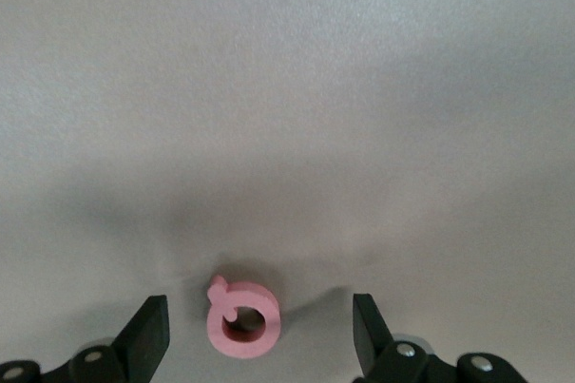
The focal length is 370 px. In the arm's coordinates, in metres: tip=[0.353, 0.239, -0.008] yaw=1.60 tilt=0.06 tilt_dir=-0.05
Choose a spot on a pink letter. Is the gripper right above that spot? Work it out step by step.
Pink letter: at (244, 319)
Spot straight below the gripper: (260, 305)
Offset right in the image: about -0.007 m
Offset up in the image: about -0.007 m
Image right, in the arm's axes = (cos(yaw), sin(yaw)) = (cos(1.60), sin(1.60)) = (-0.029, 1.000)
Image up, in the arm's axes = (-sin(yaw), cos(yaw)) = (-1.000, -0.029)
Move = offset right * image right + offset up * image up = -0.007 * (-0.029, 1.000) + (-0.007) * (-1.000, -0.029) = (0.007, -0.007) m
Target = tip + move = (0.353, 0.239) + (0.007, -0.007) = (0.360, 0.232) m
Length of the move = sqrt(0.007^2 + (-0.007)^2) = 0.010 m
Lined up (within 0.02 m)? 0.010 < 0.02, so yes
